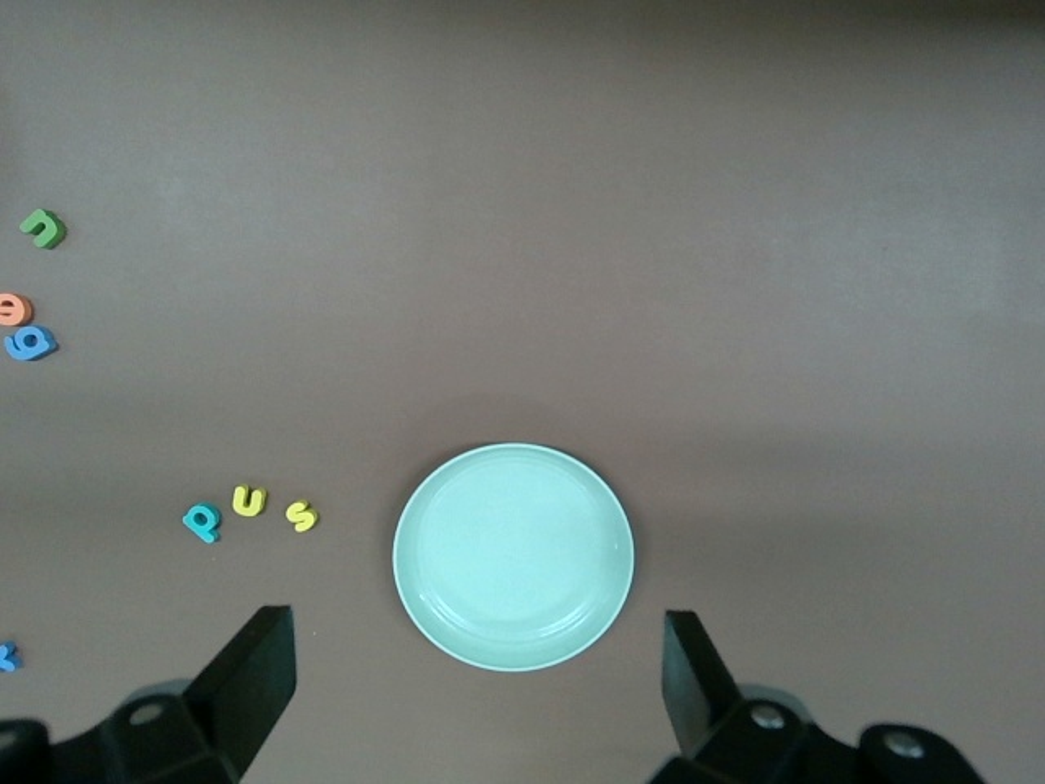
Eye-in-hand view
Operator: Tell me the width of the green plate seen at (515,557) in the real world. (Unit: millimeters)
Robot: 199 mm.
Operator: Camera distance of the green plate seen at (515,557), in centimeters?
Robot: 53.9 cm.
